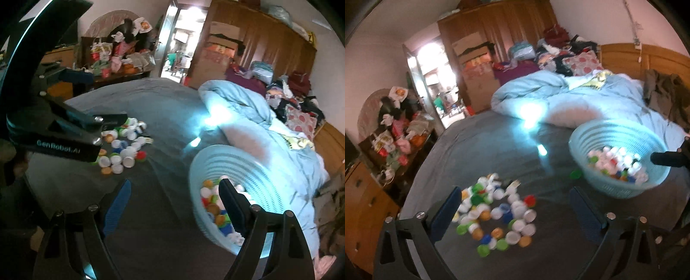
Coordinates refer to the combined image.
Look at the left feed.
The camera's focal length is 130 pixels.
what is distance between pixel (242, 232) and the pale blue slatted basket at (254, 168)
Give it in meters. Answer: Roughly 0.431 meters.
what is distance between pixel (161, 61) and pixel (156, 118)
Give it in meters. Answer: Roughly 2.442 meters.
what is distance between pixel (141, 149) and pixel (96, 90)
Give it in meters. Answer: Roughly 0.587 meters.
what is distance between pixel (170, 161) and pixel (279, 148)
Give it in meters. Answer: Roughly 0.755 meters.
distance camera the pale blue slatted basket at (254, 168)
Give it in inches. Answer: Roughly 16.1 inches.
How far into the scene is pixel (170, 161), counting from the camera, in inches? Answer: Roughly 17.3 inches.
